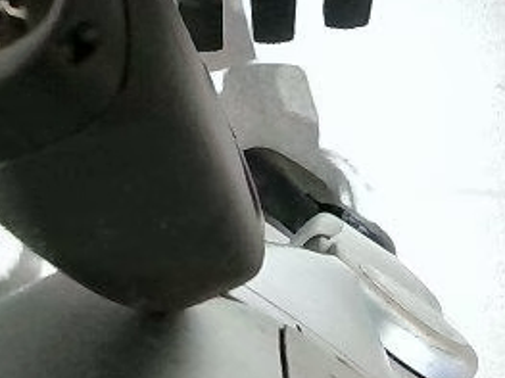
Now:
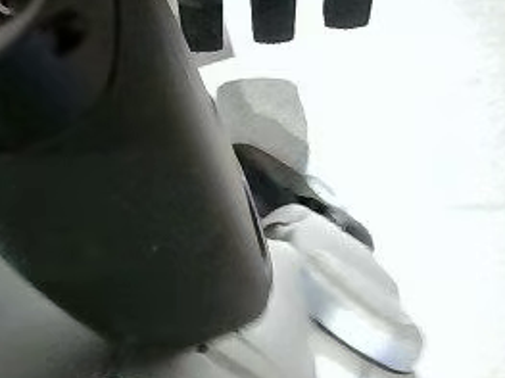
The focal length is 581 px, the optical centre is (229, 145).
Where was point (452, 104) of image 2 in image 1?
[476, 110]
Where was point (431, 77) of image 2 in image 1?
[455, 82]
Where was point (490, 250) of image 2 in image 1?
out of view
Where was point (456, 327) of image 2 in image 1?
[474, 334]
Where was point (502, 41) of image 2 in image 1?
out of view
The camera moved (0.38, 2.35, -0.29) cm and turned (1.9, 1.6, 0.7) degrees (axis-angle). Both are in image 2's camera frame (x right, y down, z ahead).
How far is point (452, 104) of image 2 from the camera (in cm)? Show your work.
Same point in image 1: (476, 110)
Lens distortion: small
With the camera's turn undone = (476, 110) rotated by (-1.9, -1.6, -0.7) degrees = (456, 127)
Shift in y = 127 - 104 = 23 px
Pixels from centre = 127 - 145 = -18 px
Depth = (focal length × move down - pixels from centre × move ahead) / shift = (581 × 2.35 - (-18) × (-0.29)) / 23 = (1365.35 - 5.22) / 23 = 1360.13 / 23 = 59.1 cm
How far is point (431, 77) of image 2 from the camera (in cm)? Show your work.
Same point in image 1: (455, 82)
Lens distortion: small
With the camera's turn undone = (455, 82) rotated by (-1.9, -1.6, -0.7) degrees = (435, 99)
Shift in y = 99 - 77 = 22 px
Pixels from centre = 99 - 145 = -46 px
Depth = (focal length × move down - pixels from centre × move ahead) / shift = (581 × 2.35 - (-46) × (-0.29)) / 22 = (1365.35 - 13.34) / 22 = 1352.01 / 22 = 61.5 cm
